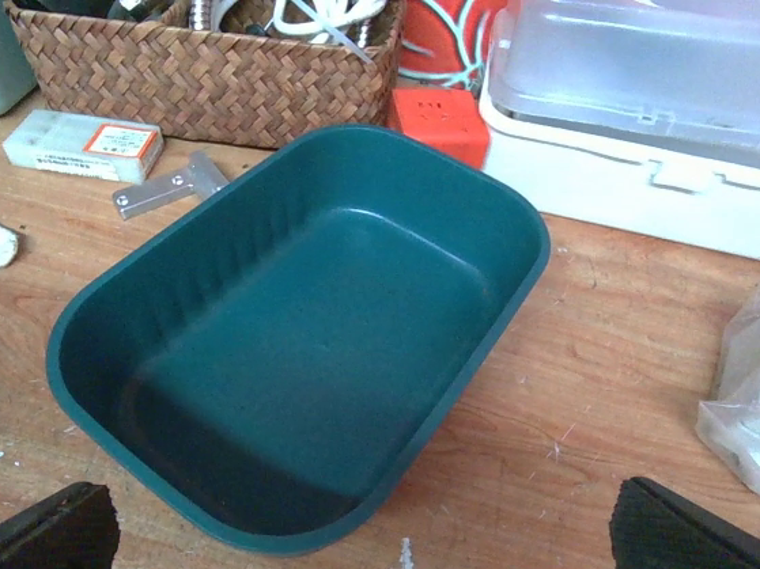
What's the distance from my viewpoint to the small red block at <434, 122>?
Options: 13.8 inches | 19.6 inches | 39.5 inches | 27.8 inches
13.8 inches
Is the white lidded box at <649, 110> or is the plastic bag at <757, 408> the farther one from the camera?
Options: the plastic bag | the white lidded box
the white lidded box
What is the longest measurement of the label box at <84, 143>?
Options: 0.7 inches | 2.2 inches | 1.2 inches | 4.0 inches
4.0 inches
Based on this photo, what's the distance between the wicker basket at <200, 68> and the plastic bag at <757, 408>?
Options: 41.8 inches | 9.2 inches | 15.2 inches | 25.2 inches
15.2 inches
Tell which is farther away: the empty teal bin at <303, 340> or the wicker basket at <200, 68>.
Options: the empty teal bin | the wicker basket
the wicker basket
